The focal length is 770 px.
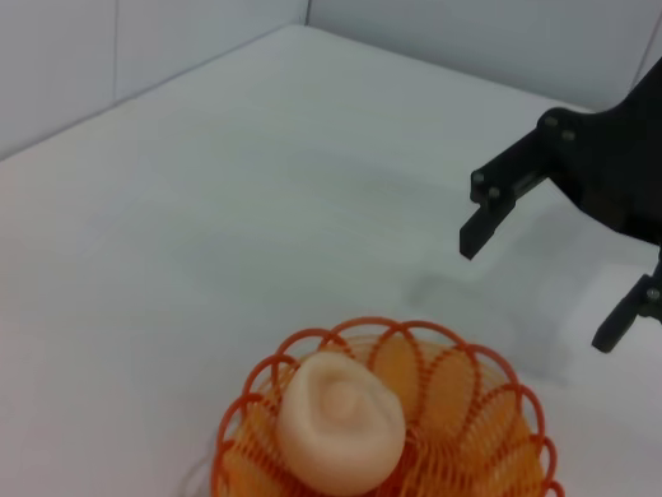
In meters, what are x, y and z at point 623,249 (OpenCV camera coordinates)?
(0.222, 0.000, 0.601)

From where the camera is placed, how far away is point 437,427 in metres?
0.37

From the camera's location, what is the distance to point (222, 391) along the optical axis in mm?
392

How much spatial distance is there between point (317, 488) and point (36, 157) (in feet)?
1.16

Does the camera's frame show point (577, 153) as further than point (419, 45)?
No

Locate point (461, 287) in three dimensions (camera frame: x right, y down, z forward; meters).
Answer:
(0.086, 0.026, 0.514)

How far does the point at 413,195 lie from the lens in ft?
2.01

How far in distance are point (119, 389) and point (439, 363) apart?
6.21 inches

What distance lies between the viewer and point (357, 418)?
0.32 m

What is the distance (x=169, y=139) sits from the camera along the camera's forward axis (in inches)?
24.30

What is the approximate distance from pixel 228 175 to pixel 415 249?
15.4cm

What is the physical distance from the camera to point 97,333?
411 mm

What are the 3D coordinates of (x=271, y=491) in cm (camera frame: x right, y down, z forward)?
(-2.5, 10.0, 32.2)

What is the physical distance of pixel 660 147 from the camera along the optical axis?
1.236 feet

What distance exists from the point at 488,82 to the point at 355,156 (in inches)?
11.54

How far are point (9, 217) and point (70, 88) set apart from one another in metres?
0.14

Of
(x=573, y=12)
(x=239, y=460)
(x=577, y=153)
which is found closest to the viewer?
(x=239, y=460)

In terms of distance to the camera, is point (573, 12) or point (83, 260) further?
point (573, 12)

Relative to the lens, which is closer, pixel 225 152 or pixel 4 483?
pixel 4 483

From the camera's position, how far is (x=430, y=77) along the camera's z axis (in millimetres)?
859

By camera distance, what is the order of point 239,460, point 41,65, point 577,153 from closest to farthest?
point 239,460
point 577,153
point 41,65

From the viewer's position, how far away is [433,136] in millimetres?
720

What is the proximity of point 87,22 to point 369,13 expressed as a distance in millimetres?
426
